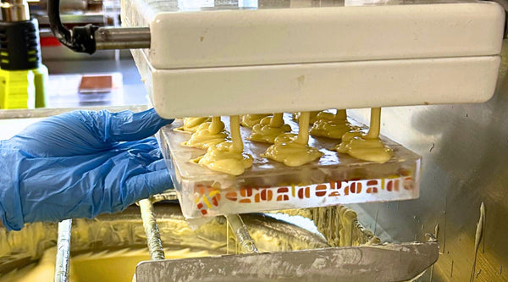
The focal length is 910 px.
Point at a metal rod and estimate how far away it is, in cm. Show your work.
Location: (151, 230)
Edge pixels: (144, 199), (158, 259)
Apparent size = √((158 - 144)² + (259 - 199)²) = 62 px
True size ≈ 4.9 cm
Distance from the camera = focal length × true size / apparent size = 910 × 4.9 / 62 = 71.9 cm
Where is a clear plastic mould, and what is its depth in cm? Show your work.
Location: (284, 178)
Edge pixels: (173, 178), (419, 178)
Apparent size = 419 - 173 = 246 px
True size ≈ 17.2 cm
Distance from the camera = focal length × true size / apparent size = 910 × 17.2 / 246 = 63.6 cm
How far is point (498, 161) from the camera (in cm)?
65.6
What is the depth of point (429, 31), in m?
0.571
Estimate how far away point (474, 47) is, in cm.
57.7
